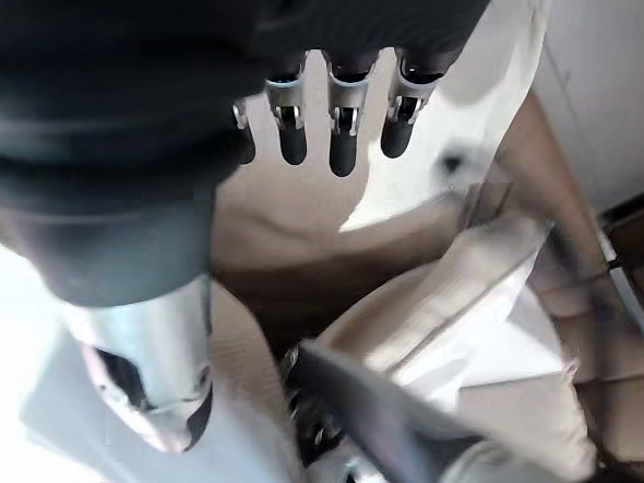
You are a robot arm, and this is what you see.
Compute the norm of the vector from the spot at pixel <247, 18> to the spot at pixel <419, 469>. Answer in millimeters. About 223 millimeters
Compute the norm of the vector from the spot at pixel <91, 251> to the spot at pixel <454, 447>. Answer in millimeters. About 201 millimeters
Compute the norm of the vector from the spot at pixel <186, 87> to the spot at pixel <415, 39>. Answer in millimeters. About 55 millimeters
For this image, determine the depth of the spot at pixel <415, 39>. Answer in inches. About 3.3 inches
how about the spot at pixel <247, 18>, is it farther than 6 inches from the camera Nope
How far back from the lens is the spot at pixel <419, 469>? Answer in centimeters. About 19.3 centimeters
